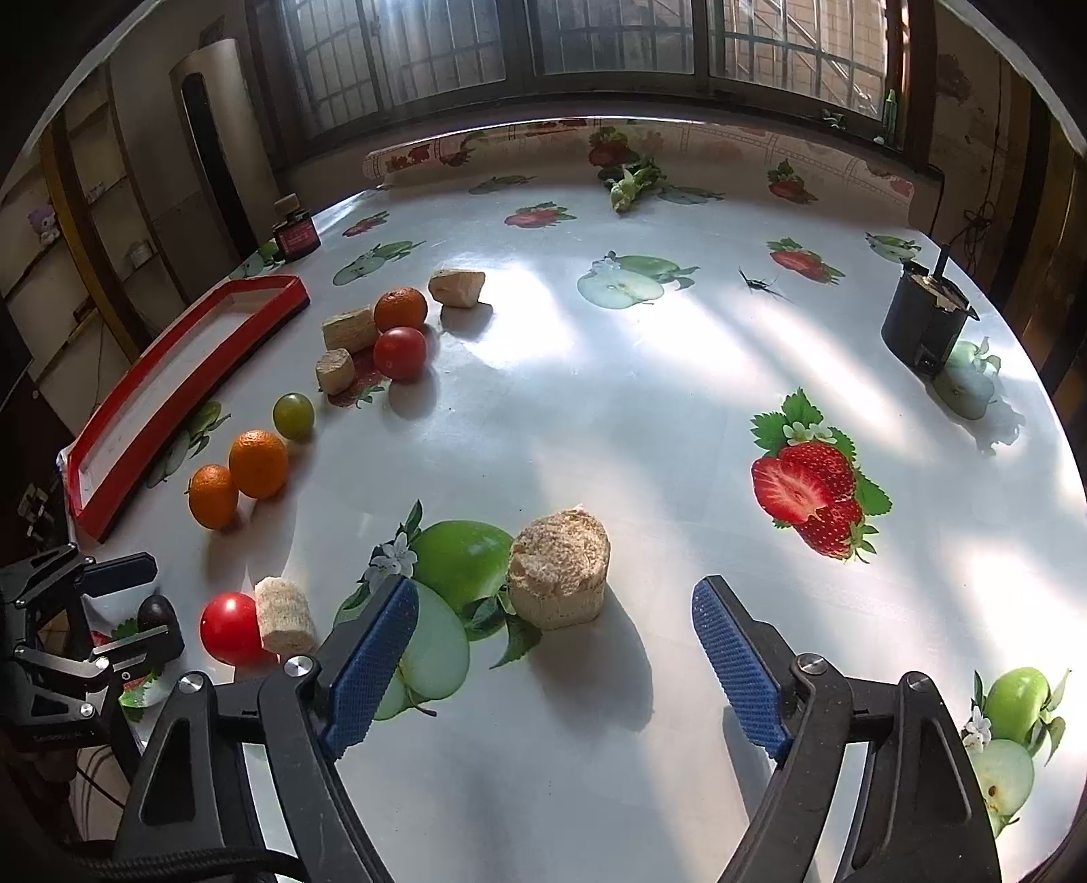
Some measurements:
As for the beige chunk seen at column 560, row 556 and the red-rimmed tray, the farther away is the red-rimmed tray.
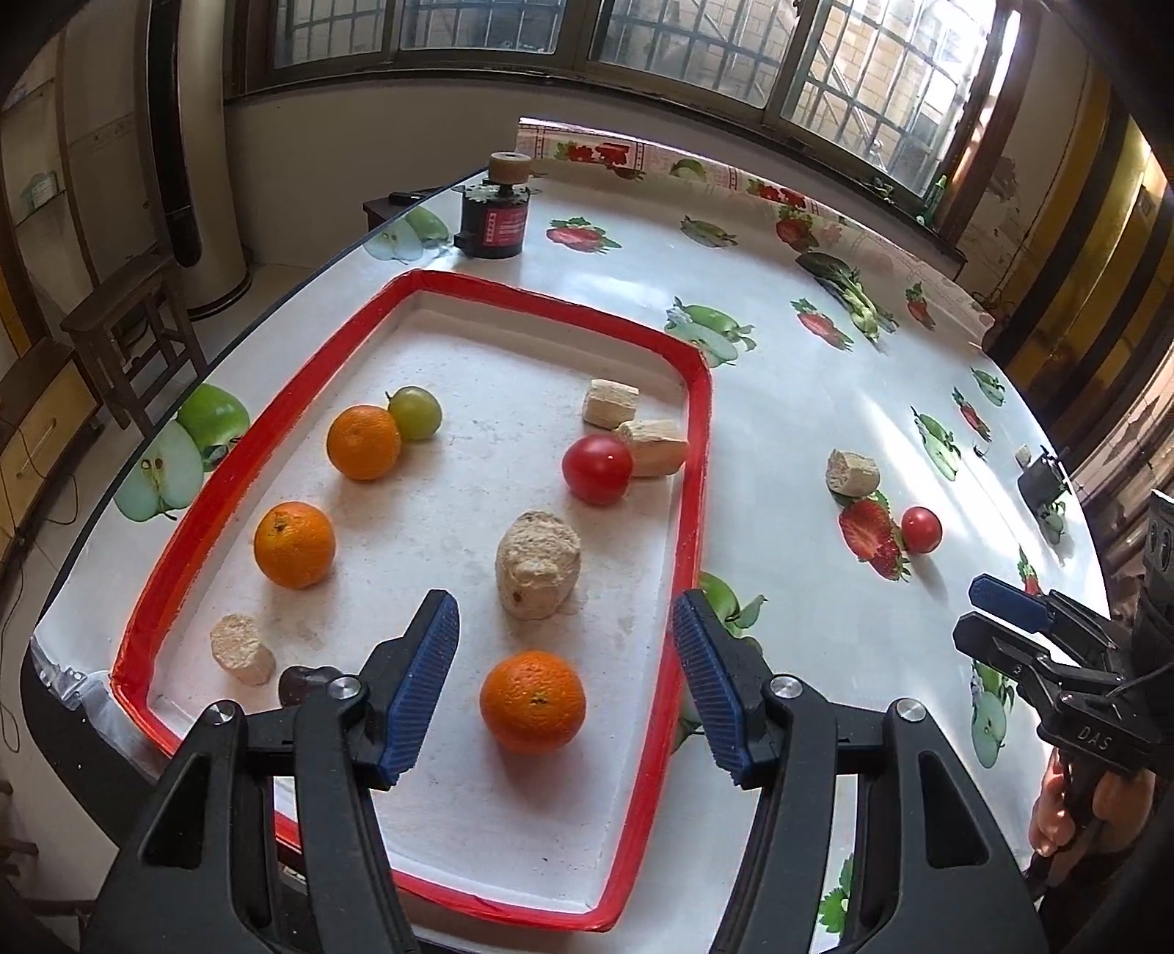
As for the red tomato seen at column 596, row 465 and the small beige chunk seen at column 540, row 551, the farther away is the red tomato.
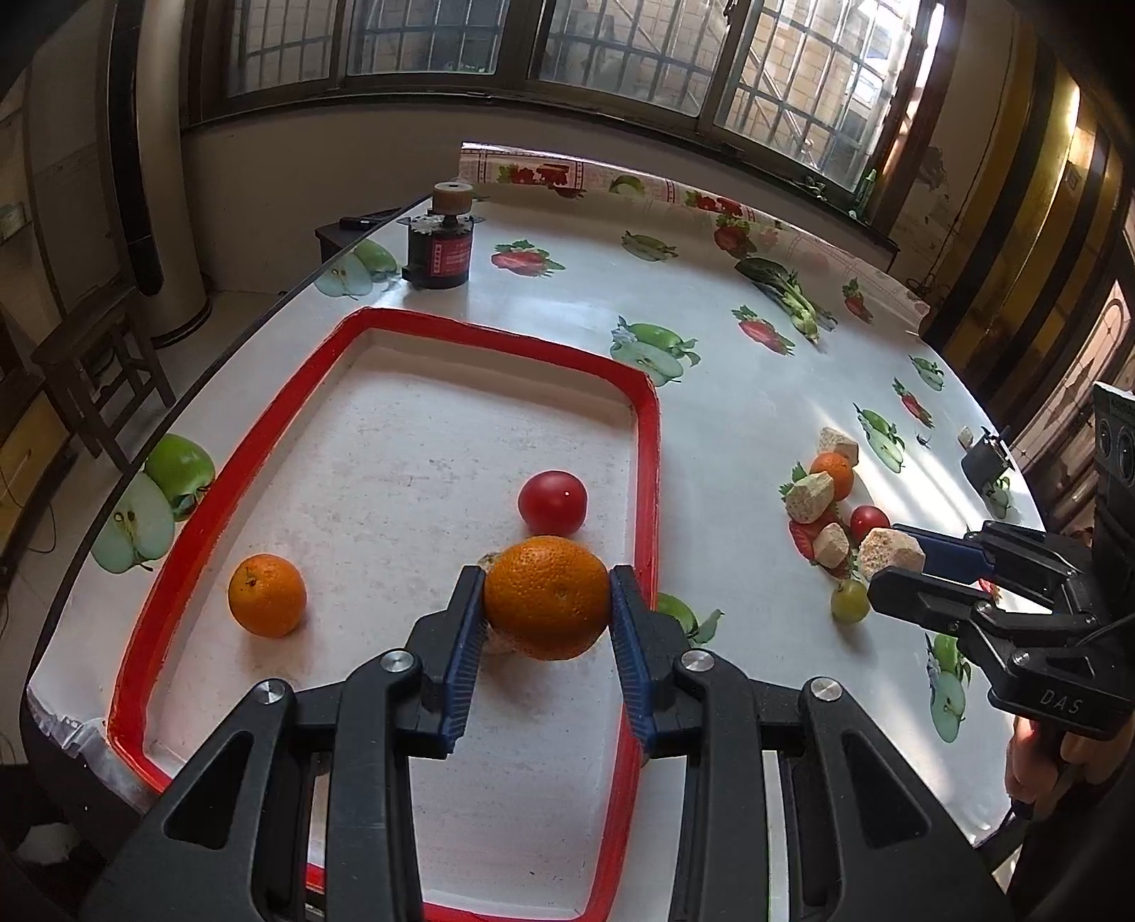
As for the beige chunk seen at column 809, row 494 and the cork stopper, the farther away is the cork stopper.
